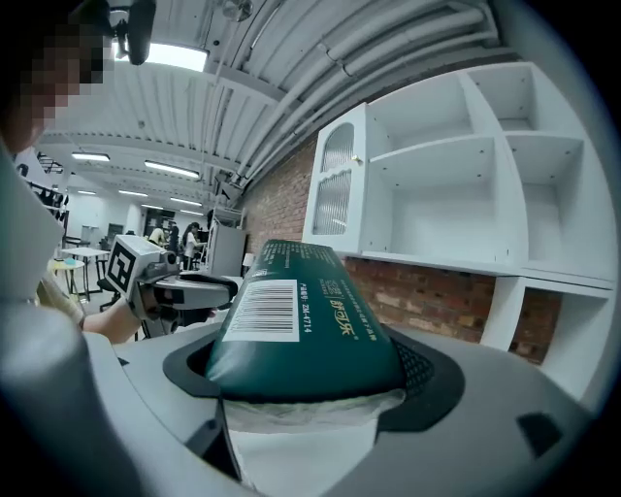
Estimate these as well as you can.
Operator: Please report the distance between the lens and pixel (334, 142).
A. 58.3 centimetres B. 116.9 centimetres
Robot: A
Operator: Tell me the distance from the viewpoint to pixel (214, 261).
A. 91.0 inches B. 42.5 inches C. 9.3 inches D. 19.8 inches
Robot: A
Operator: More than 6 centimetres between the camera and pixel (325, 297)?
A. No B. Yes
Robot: B
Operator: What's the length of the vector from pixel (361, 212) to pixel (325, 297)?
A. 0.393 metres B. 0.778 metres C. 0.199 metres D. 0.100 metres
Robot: A
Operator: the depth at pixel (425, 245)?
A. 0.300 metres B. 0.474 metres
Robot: B
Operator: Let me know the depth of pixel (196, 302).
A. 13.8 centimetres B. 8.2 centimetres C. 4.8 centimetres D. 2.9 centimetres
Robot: A
